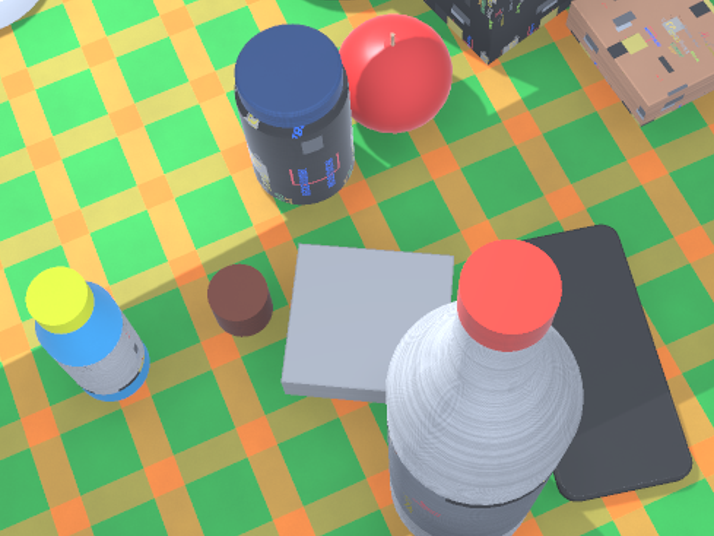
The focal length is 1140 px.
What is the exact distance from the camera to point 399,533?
0.609m

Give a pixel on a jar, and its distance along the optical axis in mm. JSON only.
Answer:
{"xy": [295, 113], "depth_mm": 579}

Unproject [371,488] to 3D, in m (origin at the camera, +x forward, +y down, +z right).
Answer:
(0.618, 0.119, 0.008)

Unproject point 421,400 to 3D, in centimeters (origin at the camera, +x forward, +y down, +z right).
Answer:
(41.8, 4.9, 2.3)

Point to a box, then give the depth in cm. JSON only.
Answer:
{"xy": [357, 316], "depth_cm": 62.6}

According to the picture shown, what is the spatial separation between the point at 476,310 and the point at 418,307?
0.956 feet

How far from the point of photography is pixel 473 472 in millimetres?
424

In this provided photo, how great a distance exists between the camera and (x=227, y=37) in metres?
0.726

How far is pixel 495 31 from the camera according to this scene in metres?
0.678

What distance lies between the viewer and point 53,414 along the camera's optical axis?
0.639 metres

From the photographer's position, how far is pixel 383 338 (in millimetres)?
620

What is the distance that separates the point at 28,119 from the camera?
0.710 m

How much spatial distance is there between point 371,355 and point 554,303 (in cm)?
28.9

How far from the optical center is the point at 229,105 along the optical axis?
708 millimetres

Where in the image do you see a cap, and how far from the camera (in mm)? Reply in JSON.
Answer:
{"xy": [240, 300], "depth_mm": 630}
